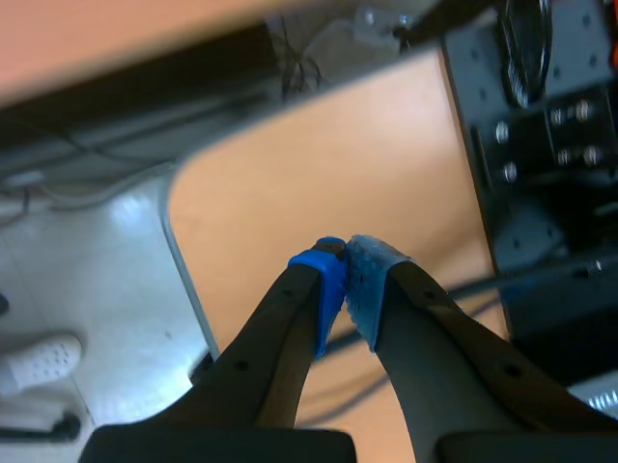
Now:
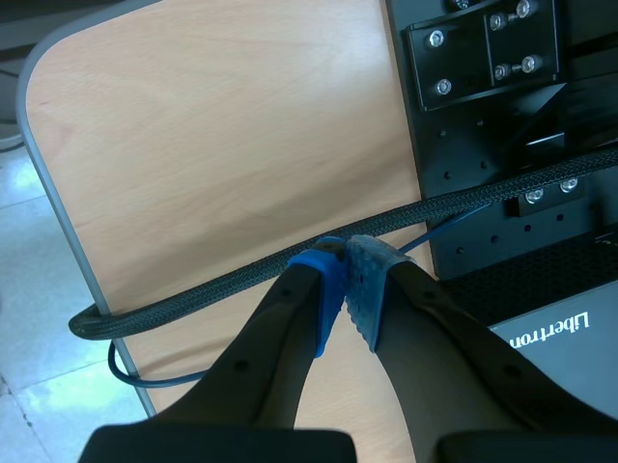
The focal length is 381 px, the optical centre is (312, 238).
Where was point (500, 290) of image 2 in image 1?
[574, 351]
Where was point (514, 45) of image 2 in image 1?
[574, 137]
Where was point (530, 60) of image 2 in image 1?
[591, 154]
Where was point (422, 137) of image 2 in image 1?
[491, 213]
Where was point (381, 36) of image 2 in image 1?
[452, 130]
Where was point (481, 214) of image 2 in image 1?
[550, 278]
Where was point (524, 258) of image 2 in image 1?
[596, 317]
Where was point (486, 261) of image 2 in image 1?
[557, 321]
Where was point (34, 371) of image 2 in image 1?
[113, 404]
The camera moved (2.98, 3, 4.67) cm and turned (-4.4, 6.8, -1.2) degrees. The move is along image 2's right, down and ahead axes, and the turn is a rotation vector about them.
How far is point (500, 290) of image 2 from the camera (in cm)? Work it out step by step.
In image 1: (574, 351)
Lens distortion: small
Without the rotation = (574, 351) rotated by (4.4, -6.8, 1.2) degrees = (506, 318)
Parallax in y = 318 - 290 = 28 px
Pixels from centre = 318 - 238 = 80 px
Depth = (focal length * move down - pixels from centre * move ahead) / parallax = (381 * 3 - 80 * 4.67) / 28 = (1143 - 373.6) / 28 = 769.4 / 28 = 27.5 cm
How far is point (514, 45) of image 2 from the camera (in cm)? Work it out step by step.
In image 1: (574, 137)
Lens distortion: small
Without the rotation = (574, 137) rotated by (4.4, -6.8, 1.2) degrees = (519, 118)
Parallax in y = 118 - 45 = 73 px
Pixels from centre = 118 - 238 = -120 px
Depth = (focal length * move down - pixels from centre * move ahead) / parallax = (381 * 3 - (-120) * 4.67) / 73 = (1143 - (-560.4)) / 73 = 1703.4 / 73 = 23.3 cm
